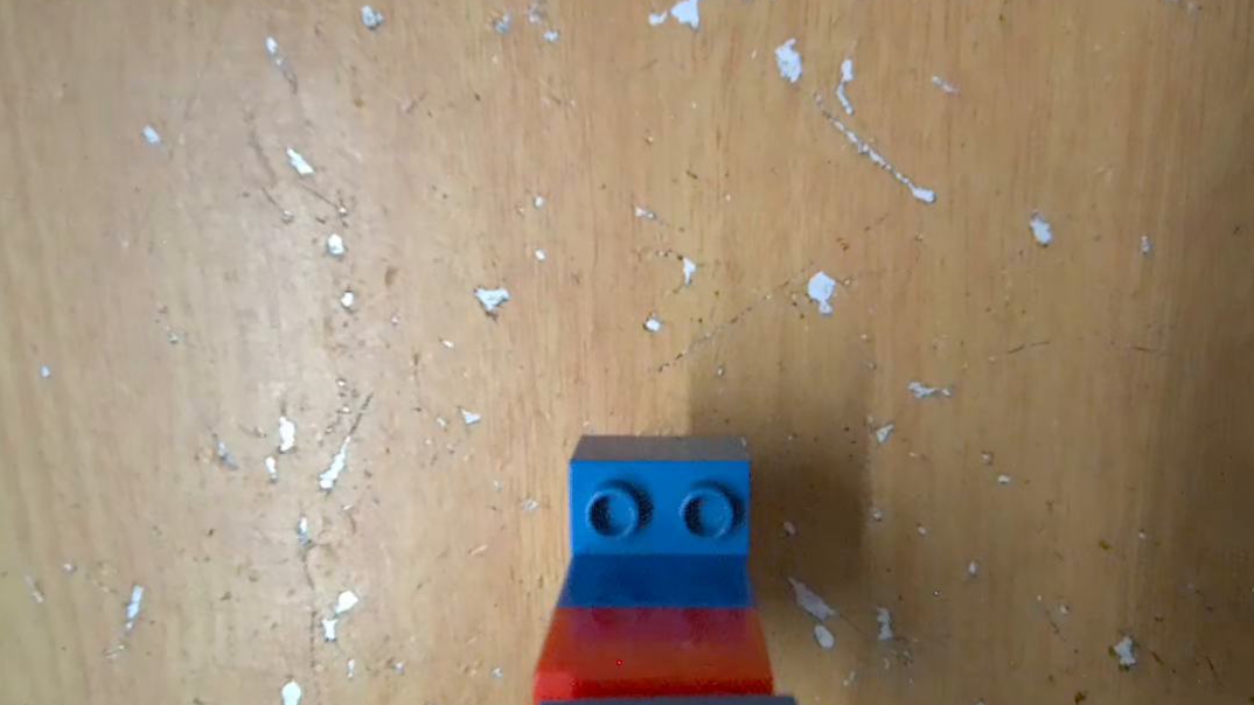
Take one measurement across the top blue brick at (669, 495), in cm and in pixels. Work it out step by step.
Real size ≈ 3.0 cm
Edges: (570, 496), (750, 495)
Apparent size = √((750 − 570)² + (496 − 495)²) = 180 px
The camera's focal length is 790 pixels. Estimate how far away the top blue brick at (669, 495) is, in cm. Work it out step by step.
Depth = focal length × real size / apparent size = 790 × 3.0 / 180 = 13.2 cm
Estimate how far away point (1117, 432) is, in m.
0.19
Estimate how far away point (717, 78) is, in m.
0.18
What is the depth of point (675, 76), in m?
0.18
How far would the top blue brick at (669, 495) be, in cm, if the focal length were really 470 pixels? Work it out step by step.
Depth = focal length × real size / apparent size = 470 × 3.0 / 180 = 7.8 cm
